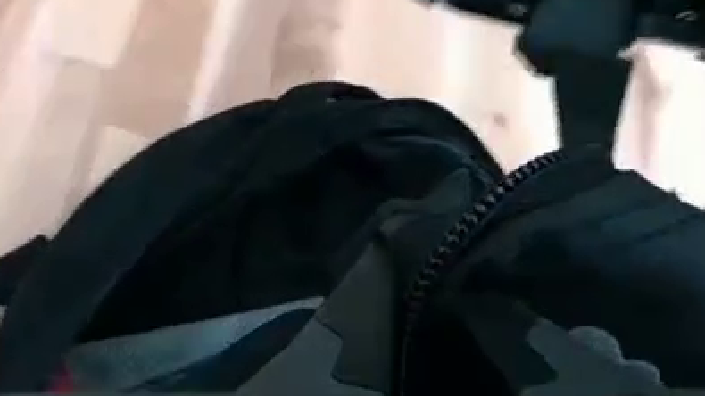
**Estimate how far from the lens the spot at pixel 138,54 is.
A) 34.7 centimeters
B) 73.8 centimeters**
A) 34.7 centimeters

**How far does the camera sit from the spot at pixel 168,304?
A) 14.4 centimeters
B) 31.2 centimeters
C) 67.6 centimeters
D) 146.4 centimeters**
B) 31.2 centimeters

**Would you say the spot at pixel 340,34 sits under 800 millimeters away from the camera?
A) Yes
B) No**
A) Yes

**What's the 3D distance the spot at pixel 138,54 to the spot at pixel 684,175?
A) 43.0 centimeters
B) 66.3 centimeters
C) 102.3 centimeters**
A) 43.0 centimeters

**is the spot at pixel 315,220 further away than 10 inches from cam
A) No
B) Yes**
B) Yes

